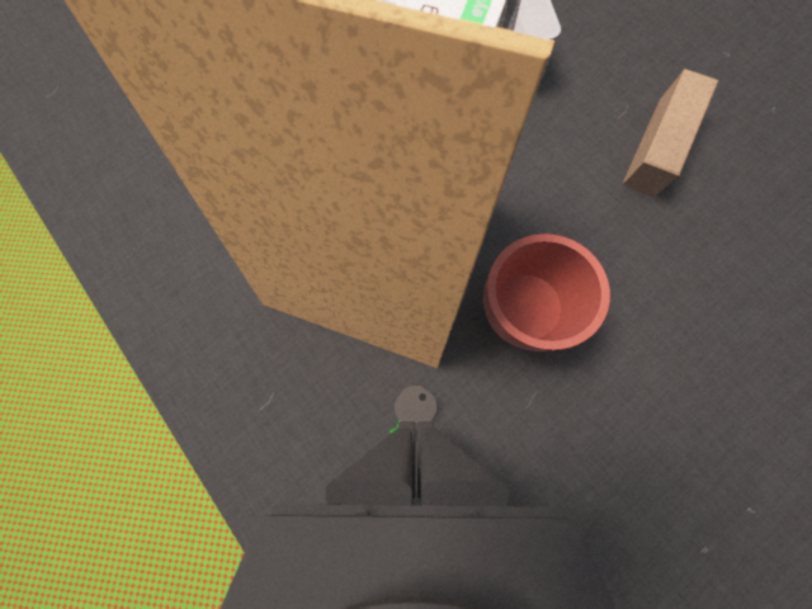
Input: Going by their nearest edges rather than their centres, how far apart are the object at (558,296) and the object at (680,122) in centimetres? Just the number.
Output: 7
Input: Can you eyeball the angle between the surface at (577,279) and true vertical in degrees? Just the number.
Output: 6
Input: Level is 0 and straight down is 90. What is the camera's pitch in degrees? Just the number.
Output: 77
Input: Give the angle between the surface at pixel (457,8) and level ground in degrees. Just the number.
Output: 0
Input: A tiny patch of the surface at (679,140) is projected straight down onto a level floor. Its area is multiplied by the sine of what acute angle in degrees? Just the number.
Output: 90
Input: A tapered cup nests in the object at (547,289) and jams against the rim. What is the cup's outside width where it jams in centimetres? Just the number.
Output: 5
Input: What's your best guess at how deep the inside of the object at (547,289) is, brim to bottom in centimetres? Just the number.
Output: 4
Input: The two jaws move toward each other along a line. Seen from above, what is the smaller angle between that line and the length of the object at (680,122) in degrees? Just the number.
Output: 62
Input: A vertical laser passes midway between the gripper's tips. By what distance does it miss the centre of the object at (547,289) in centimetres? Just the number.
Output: 9
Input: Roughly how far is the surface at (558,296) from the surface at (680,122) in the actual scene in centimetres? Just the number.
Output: 11
